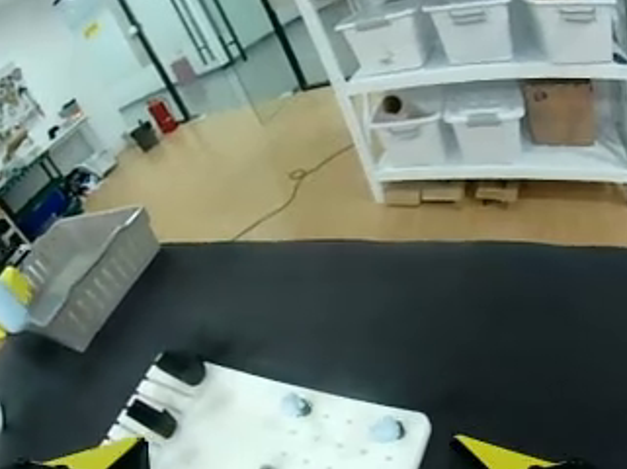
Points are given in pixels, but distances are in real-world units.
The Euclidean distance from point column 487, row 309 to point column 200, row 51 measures 4.13 m.
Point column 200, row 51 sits 3.76 m from the camera.
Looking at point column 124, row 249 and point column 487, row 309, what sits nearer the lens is point column 487, row 309.
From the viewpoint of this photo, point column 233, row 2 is 3.18 m away.
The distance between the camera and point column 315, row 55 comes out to 3.45 m.
